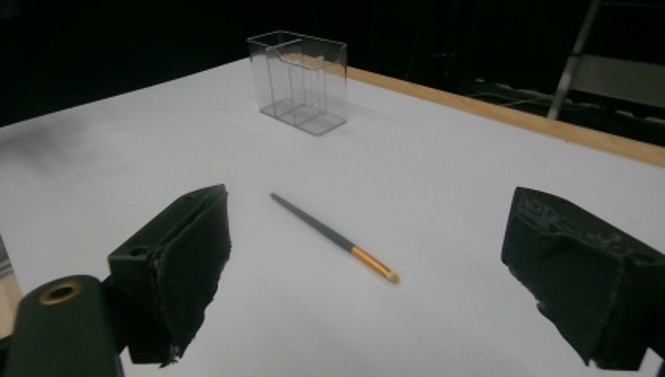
The distance from the camera to pixel (587, 226) comes out to 7.1cm.
The distance from the camera to pixel (406, 308) comes out to 23.3cm.
The distance from the camera to pixel (221, 308) comes out to 23.9cm.
